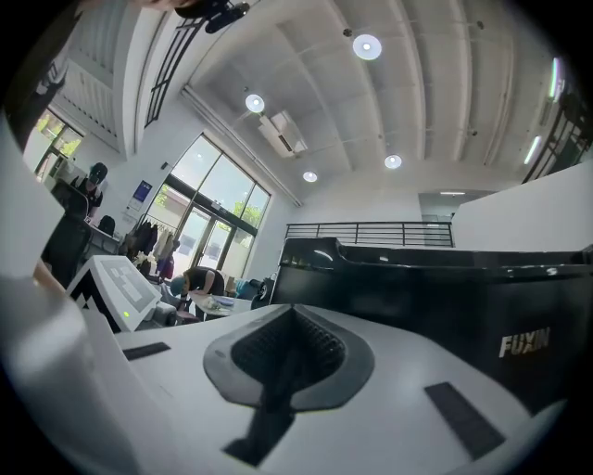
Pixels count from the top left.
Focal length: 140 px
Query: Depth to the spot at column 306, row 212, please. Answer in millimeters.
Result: 6133 millimeters
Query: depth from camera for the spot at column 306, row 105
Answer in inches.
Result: 131.6 inches
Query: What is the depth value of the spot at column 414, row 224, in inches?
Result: 144.0 inches
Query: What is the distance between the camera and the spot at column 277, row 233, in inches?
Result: 231.4 inches
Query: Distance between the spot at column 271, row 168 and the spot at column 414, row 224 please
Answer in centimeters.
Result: 537.6 centimeters
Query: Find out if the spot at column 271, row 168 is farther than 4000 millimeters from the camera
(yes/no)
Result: yes
